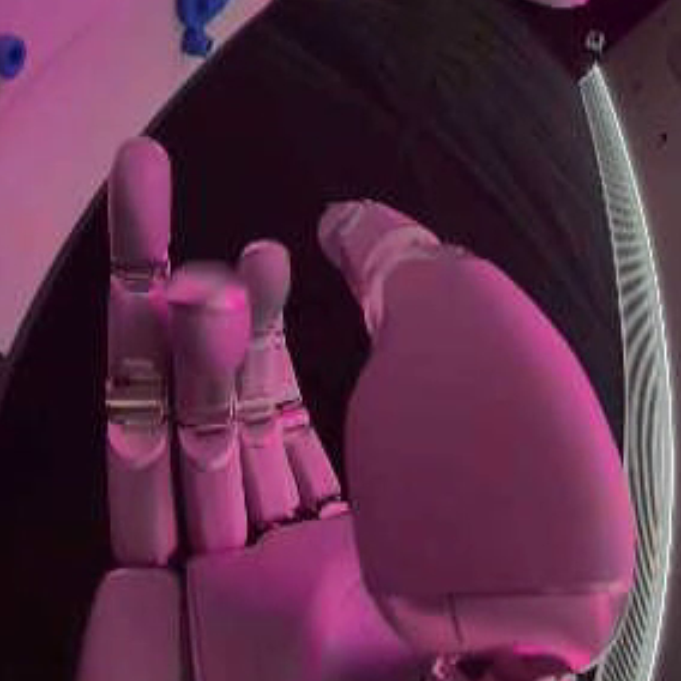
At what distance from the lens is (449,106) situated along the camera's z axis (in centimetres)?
127.5

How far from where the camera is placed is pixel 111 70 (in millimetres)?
149

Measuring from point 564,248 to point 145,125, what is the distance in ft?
6.028

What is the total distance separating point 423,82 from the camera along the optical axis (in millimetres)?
1236

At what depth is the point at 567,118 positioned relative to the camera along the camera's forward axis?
1.886 m

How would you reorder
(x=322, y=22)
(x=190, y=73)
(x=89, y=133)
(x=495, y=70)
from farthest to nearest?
(x=495, y=70), (x=322, y=22), (x=190, y=73), (x=89, y=133)

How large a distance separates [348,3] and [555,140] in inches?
58.42

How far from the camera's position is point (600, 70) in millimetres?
2013

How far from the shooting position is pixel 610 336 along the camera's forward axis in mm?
1505

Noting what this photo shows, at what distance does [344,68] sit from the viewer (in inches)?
41.35

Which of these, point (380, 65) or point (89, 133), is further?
point (380, 65)

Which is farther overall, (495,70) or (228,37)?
(495,70)

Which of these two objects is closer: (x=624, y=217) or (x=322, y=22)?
(x=322, y=22)

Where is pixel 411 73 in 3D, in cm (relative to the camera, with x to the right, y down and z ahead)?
(30.6, -94.2, 121.6)

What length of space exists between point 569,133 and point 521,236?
133.1cm

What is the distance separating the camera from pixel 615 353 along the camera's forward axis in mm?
1505

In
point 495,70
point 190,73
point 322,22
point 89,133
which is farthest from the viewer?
point 495,70

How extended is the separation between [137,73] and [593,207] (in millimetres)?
2489

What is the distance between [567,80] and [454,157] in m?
2.225

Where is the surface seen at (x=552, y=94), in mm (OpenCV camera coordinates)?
(1620, -1504, 1875)

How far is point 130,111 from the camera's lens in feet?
0.628

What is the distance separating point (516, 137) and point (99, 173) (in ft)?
6.187

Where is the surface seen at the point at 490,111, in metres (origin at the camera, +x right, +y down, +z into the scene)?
(0.780, -0.958, 1.418)
